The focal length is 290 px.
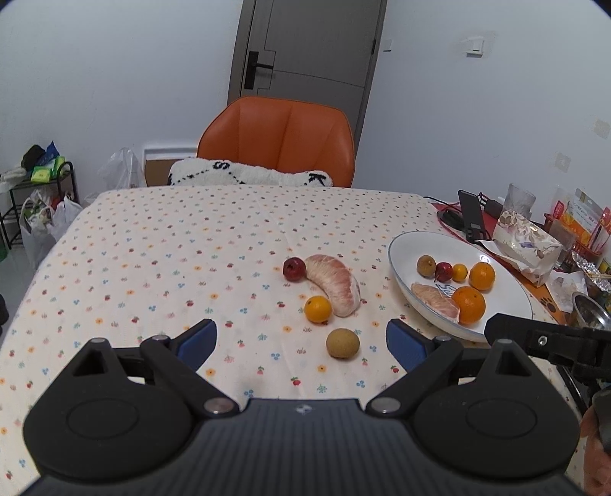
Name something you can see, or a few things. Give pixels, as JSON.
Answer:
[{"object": "steel bowl", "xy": [590, 317]}, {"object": "packets", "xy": [584, 219]}]

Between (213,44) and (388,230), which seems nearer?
(388,230)

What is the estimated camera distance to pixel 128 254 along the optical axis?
29.6 centimetres

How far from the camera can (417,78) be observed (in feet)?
3.887

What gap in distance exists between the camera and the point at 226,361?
0.209 metres

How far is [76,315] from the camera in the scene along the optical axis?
0.668 ft

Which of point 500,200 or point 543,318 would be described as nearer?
point 543,318

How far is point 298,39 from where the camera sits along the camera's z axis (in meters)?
1.315

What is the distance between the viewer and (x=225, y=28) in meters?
1.172

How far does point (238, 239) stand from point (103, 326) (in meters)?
0.204

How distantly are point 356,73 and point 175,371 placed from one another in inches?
75.77

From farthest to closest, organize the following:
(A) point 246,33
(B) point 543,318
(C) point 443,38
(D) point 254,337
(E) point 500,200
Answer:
(A) point 246,33, (C) point 443,38, (E) point 500,200, (B) point 543,318, (D) point 254,337

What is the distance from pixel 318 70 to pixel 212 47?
651 mm

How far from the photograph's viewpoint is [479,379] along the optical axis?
0.205 feet

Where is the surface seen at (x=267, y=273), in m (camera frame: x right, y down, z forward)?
(-0.039, 0.021, 0.312)

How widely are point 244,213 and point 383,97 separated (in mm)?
1511

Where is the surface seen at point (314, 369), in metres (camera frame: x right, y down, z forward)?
(0.010, 0.093, 0.217)

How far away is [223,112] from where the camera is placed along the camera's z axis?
2.594 ft
